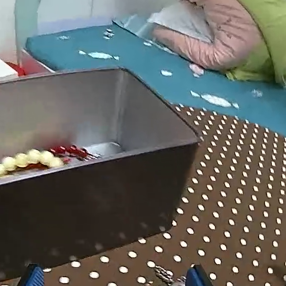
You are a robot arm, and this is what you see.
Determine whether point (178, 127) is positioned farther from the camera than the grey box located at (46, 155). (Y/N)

N

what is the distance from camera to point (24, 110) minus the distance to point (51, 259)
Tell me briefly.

Roughly 0.045 metres.

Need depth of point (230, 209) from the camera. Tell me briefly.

It's roughly 0.204 metres from the lens.

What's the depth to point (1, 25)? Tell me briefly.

1.209 metres, roughly.

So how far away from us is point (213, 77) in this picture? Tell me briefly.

Maybe 1.206 metres.

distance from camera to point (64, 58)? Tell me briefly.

It's 1.139 metres away.

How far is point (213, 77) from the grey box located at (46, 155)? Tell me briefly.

They're about 1.109 metres apart.

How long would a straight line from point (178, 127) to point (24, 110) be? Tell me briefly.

My estimate is 0.101 metres.

